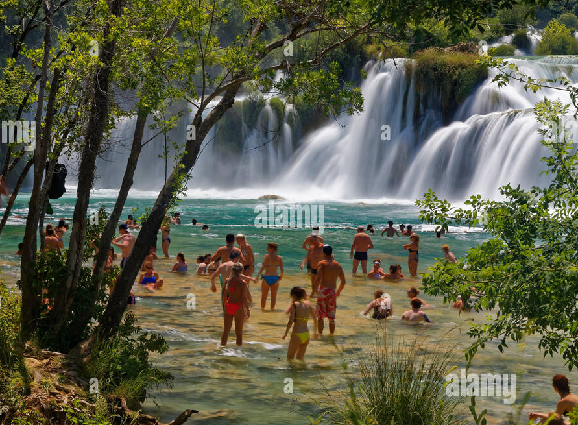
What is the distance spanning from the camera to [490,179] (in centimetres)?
3143

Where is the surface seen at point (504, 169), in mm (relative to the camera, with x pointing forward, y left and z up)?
(30864, -8870, 1755)

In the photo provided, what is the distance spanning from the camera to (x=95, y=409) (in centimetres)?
730

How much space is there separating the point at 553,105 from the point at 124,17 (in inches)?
192

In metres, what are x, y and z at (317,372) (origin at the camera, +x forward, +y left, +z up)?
(10.85, -0.42, -2.34)

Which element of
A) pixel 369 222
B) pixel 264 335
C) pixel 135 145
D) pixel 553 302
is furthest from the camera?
pixel 369 222

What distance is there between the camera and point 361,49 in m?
40.2

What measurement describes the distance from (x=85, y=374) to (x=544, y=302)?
5250mm

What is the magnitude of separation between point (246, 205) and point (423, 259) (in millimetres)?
16465

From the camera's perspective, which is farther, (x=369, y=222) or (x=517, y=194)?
(x=369, y=222)

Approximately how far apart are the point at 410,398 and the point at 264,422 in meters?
2.51

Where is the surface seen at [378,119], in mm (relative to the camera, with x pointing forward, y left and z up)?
(37385, -4452, 4632)

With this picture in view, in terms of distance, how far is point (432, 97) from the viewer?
1428 inches

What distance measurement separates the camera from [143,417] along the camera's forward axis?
26.6 feet

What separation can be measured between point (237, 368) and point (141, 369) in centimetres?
242

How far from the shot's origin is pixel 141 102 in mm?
8680

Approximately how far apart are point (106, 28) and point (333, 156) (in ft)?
103

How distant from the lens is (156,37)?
928 cm

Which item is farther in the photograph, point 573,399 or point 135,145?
point 135,145

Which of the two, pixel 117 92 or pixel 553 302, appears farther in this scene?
pixel 117 92

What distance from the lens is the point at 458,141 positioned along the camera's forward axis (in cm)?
3331

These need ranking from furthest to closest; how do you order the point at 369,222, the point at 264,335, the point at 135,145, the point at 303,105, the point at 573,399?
the point at 303,105 > the point at 369,222 > the point at 264,335 > the point at 135,145 > the point at 573,399

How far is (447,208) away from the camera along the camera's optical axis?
6.27 metres
